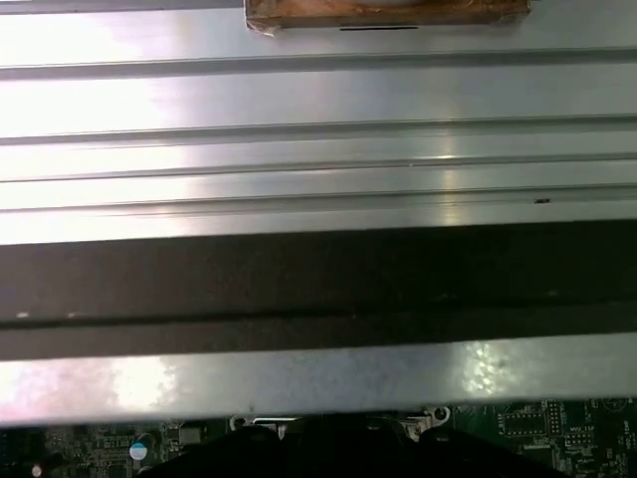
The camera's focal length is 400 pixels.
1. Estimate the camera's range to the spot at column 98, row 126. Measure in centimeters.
About 21.6 centimeters.
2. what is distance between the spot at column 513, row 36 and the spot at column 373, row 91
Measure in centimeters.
About 8.6 centimeters.
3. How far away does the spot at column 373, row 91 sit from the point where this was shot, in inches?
About 8.6 inches.
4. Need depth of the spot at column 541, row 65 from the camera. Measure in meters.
About 0.220 meters.
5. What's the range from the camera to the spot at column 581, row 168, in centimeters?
About 22.0 centimeters.
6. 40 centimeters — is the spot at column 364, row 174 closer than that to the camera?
Yep.
